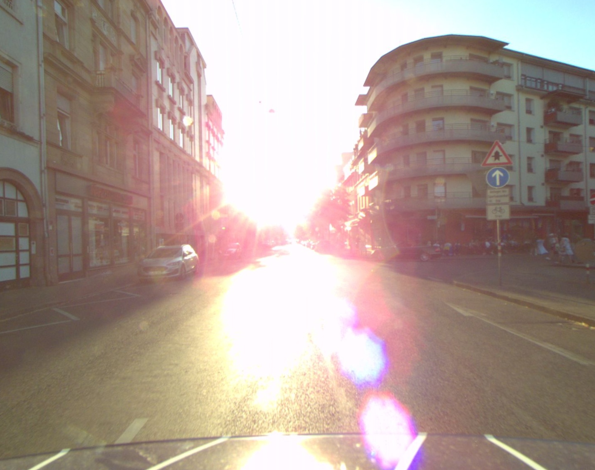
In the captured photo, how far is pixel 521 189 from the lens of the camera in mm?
35592

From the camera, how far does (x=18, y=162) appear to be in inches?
501

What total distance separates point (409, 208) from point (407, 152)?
5311 mm

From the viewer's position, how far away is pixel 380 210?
119ft

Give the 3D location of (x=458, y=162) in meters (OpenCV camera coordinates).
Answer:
(13.72, -6.13, 32.67)

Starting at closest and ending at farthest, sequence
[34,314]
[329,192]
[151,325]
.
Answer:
[151,325] < [34,314] < [329,192]

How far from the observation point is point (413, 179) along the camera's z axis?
33.8 meters

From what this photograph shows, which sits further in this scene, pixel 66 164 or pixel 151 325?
pixel 66 164

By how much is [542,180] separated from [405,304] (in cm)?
3565

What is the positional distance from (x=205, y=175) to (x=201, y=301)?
3090cm

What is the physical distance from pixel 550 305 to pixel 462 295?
260 cm

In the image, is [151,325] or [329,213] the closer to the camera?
[151,325]

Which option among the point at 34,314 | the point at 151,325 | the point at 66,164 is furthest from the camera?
the point at 66,164

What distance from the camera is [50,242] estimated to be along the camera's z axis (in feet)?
46.6

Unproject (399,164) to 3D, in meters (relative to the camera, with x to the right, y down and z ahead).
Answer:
(9.34, -6.43, 35.20)

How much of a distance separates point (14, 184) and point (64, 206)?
286 centimetres

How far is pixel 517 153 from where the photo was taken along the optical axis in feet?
116

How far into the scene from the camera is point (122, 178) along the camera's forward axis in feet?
67.5

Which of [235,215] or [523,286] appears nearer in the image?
[523,286]

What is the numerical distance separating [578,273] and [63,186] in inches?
851

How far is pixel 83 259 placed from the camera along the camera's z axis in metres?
16.5

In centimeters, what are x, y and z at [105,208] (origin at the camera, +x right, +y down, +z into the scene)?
(-943, -129, 1860)

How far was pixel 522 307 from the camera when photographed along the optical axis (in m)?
8.68
